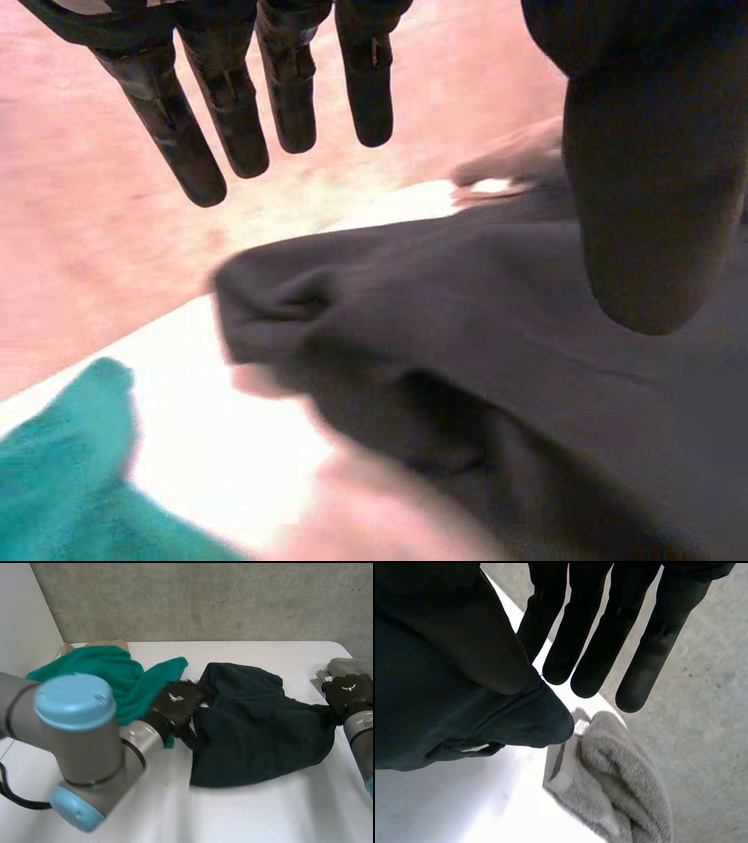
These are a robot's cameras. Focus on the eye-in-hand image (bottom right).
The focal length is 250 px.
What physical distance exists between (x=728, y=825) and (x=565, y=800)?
0.802 m

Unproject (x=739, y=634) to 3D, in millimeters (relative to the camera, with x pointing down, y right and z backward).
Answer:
(-161, 416, -597)

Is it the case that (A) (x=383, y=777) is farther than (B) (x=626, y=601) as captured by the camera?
Yes

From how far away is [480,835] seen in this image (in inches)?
7.54

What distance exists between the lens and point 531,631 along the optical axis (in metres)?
0.134

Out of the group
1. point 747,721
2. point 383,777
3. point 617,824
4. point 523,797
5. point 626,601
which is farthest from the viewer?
point 747,721

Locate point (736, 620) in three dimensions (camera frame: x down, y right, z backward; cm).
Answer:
(-19.0, 40.4, -58.8)

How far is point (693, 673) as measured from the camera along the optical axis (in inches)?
25.57

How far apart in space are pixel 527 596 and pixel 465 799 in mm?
569

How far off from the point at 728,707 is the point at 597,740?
1.769ft

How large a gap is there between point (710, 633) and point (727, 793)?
489 mm

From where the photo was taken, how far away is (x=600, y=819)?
0.919 feet

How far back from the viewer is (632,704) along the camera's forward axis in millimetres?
124

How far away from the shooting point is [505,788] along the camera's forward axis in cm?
23.9

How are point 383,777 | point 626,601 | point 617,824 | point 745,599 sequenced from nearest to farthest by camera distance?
point 626,601, point 383,777, point 617,824, point 745,599

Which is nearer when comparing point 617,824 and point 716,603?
point 617,824

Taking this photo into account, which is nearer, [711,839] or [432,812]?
[432,812]

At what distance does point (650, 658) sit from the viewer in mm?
119

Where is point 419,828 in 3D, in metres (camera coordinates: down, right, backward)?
(0.084, -0.095, -0.162)

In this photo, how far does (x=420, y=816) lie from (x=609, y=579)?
60.7 cm

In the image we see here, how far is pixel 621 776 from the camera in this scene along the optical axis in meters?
0.308

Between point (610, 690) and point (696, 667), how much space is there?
220 millimetres

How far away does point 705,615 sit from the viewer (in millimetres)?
594
